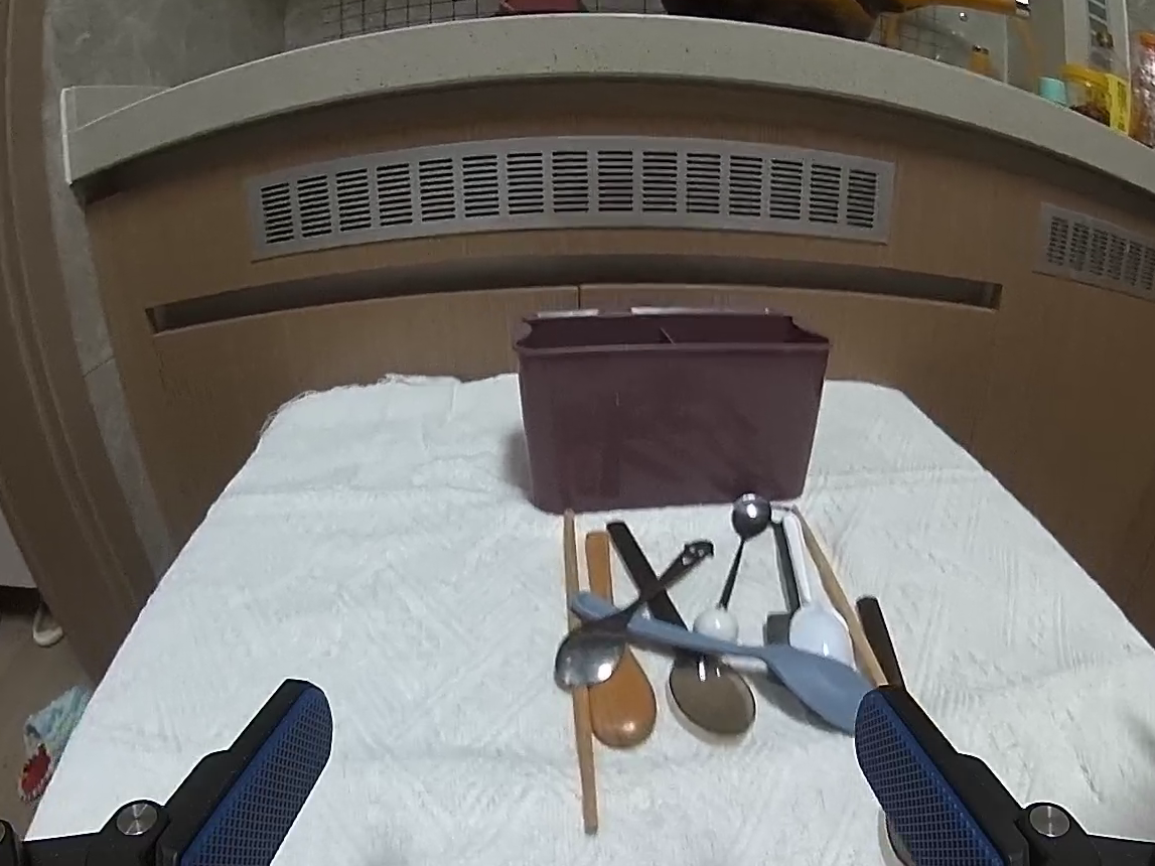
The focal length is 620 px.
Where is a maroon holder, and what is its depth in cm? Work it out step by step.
Position in the image: (641, 408)
Endpoints: (523, 414), (819, 401)
Apparent size = √((819 - 523)² + (414 - 401)²) = 296 px
Actual size ≈ 18.2 cm
Depth = focal length · actual size / apparent size = 620 · 18.2 / 296 = 38.1 cm
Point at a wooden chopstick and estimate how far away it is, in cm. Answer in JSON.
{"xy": [569, 531], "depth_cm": 36.8}
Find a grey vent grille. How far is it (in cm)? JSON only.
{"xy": [514, 180], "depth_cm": 47.3}
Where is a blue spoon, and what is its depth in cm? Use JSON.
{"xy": [827, 685], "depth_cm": 24.4}
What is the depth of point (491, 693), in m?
0.27
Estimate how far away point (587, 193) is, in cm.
48.3
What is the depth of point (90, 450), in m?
0.48
